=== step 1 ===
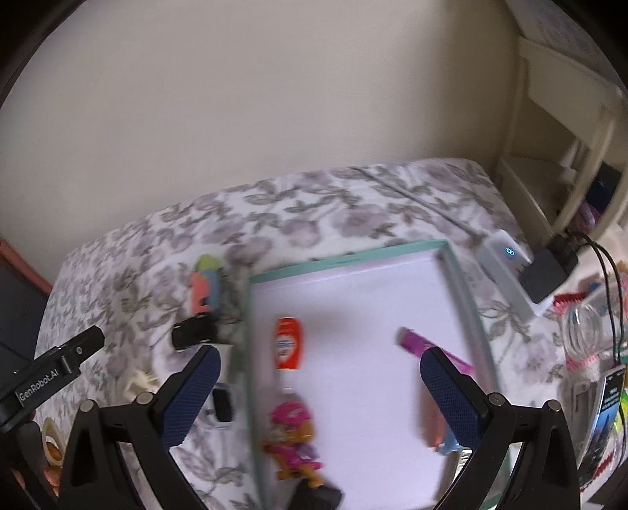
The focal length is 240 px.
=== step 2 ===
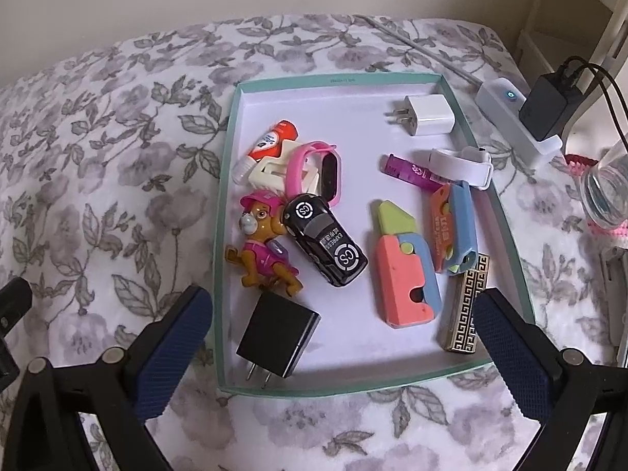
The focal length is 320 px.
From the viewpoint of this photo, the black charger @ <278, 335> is 0.190 m away.
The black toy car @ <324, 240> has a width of 0.033 m.
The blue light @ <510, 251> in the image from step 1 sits 0.220 m from the camera.
